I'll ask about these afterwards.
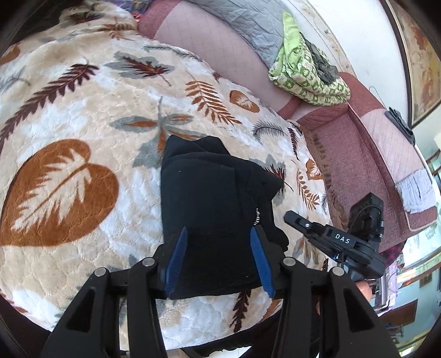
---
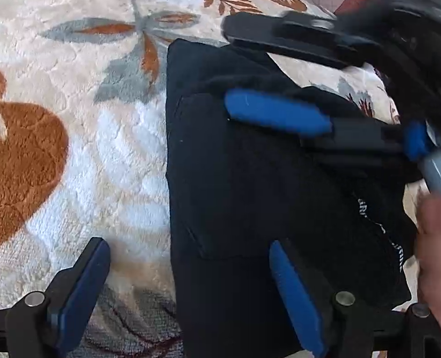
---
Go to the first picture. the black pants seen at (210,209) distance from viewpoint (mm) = 161
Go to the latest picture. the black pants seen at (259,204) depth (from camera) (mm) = 129
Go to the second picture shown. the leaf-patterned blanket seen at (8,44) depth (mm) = 126
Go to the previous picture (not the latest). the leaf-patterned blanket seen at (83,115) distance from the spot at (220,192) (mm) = 205
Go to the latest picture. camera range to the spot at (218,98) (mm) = 147
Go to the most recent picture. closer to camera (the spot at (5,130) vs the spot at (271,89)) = spot at (5,130)
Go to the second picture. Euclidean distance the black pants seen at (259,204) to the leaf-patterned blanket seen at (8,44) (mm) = 182
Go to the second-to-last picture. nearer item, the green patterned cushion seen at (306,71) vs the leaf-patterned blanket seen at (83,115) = leaf-patterned blanket
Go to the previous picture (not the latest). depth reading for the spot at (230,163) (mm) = 199
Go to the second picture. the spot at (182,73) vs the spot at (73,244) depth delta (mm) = 52
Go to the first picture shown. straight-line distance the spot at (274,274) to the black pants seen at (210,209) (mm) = 99
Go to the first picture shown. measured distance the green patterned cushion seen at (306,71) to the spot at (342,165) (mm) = 458
